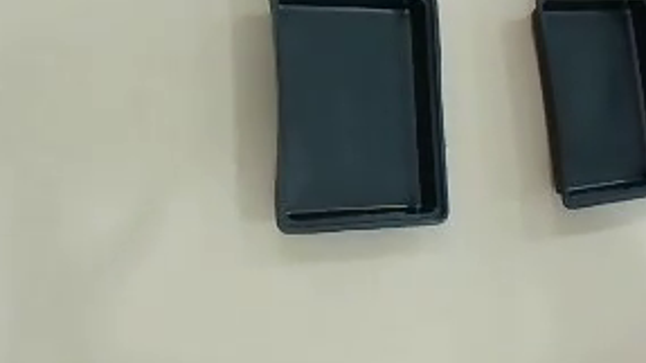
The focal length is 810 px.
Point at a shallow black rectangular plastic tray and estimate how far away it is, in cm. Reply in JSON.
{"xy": [356, 48], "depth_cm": 64.4}
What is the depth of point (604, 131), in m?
0.722
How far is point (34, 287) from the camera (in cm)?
55.8
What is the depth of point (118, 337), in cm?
57.7
